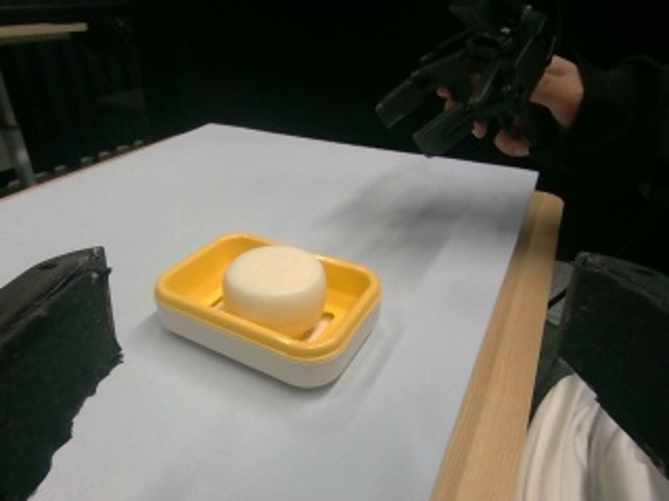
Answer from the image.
Q1. I need to know which of the dish at <268, 349> and the spot at pixel <53, 247> is farther from the camera.
A1. the spot at pixel <53, 247>

Q2. I need to know which of the spot at pixel <218, 274> and the spot at pixel <584, 451> is farther from the camera.
A2. the spot at pixel <218, 274>

Q3. I need to know which of the spot at pixel <70, 103> and the spot at pixel <483, 266> is farther from the camera.
A3. the spot at pixel <70, 103>

